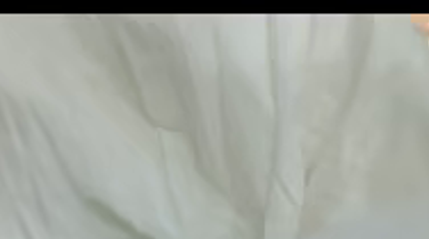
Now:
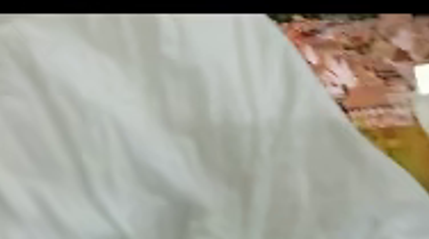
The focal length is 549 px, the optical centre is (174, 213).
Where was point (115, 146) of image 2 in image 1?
[49, 154]
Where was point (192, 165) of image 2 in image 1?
[170, 178]
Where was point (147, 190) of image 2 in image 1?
[100, 217]
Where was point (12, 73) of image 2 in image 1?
out of view
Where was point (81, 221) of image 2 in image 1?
out of view
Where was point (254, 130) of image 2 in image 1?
[273, 121]
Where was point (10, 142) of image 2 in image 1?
out of view
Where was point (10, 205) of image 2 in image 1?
out of view
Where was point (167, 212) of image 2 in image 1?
out of view
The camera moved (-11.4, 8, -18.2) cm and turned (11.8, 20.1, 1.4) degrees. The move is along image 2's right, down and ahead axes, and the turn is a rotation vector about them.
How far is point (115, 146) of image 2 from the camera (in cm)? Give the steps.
Match in image 1: (49, 154)
Lens distortion: small
With the camera's turn undone = (49, 154) rotated by (-11.8, -20.1, -1.4) degrees = (-182, 275)
Parallax in x = -182 - 115 = -297 px
Pixels from centre = -182 - 174 = -356 px
Depth = (focal length * move right - pixels from centre * move ahead) / parallax = (549 * (-11.4) - (-356) * (-18.2)) / (-297) = (-6258.6 - 6479.2) / (-297) = -12737.8 / (-297) = 42.9 cm
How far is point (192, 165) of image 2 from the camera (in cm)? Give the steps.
Match in image 1: (170, 178)
Lens distortion: small
With the camera's turn undone = (170, 178) rotated by (-11.8, -20.1, -1.4) degrees = (-33, 297)
Parallax in x = -33 - 192 = -225 px
Pixels from centre = -33 - 174 = -207 px
Depth = (focal length * move right - pixels from centre * move ahead) / parallax = (549 * (-11.4) - (-207) * (-18.2)) / (-225) = (-6258.6 - 3767.4) / (-225) = -10026 / (-225) = 44.6 cm
